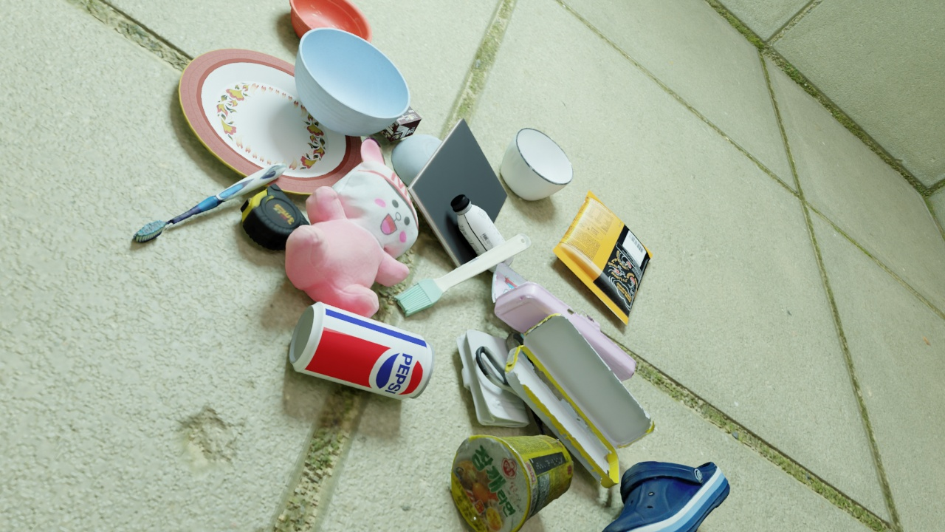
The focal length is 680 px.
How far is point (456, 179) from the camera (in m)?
0.932
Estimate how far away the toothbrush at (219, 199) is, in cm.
70.2
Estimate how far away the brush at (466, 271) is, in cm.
84.9
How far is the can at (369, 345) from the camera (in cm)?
68.2
